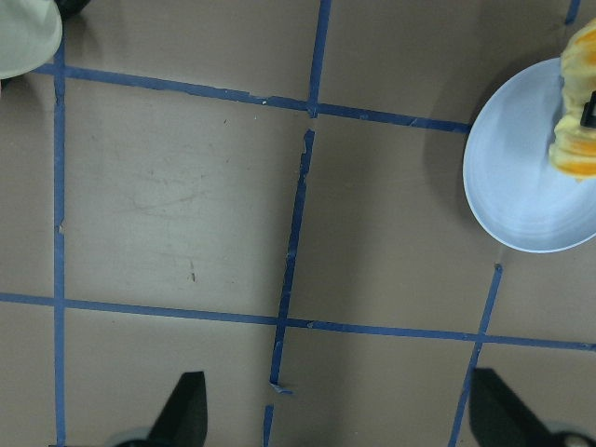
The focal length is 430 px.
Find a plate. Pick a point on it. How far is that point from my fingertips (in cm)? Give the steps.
Where the fingertips would meet: at (333, 379), depth ≈ 16.0 cm
Plate: at (535, 209), depth ≈ 47.6 cm
Forward = object depth - fingertip depth = 47.6 - 16.0 = 31.6 cm
Right of the fingertips ≈ 24.6 cm
Down from the fingertips ≈ -7.4 cm
Straight-line distance = sqrt(forward^2 + right^2 + down^2) = sqrt(31.6^2 + 24.6^2 + (-7.4)^2) = 40.7 cm
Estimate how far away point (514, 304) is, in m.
0.514
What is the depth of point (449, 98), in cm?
43.9
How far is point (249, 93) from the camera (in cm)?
42.2
